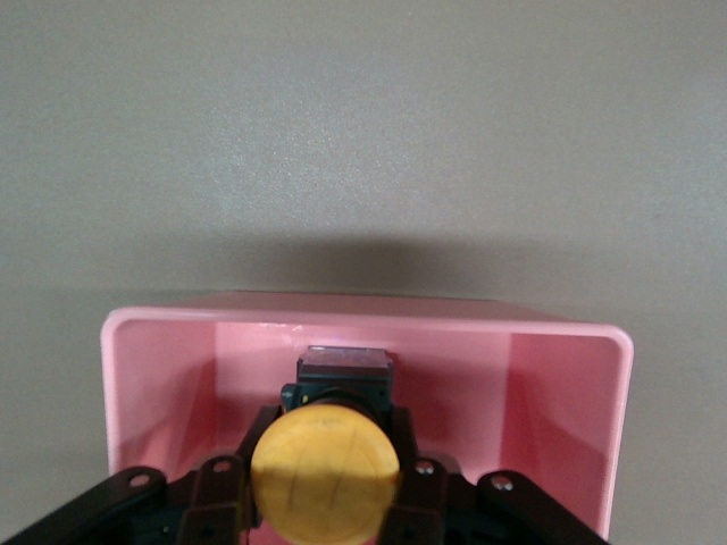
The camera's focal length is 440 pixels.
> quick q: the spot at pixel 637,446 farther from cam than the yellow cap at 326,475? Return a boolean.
true
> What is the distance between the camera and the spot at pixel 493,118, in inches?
The spot at pixel 493,118 sits about 7.1 inches away.
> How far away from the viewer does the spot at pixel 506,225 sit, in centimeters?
Its depth is about 18.7 centimeters.
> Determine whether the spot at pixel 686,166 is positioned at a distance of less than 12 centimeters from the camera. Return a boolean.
false
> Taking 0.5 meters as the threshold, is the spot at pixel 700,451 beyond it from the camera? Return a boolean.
false
